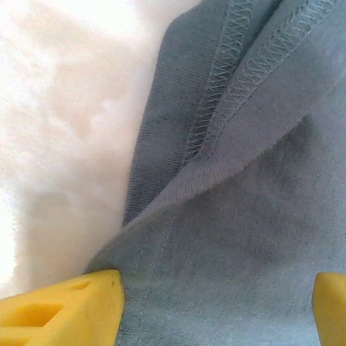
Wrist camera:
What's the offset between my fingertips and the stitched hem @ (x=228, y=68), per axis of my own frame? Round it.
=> right 0 centimetres, up 6 centimetres, forward 3 centimetres
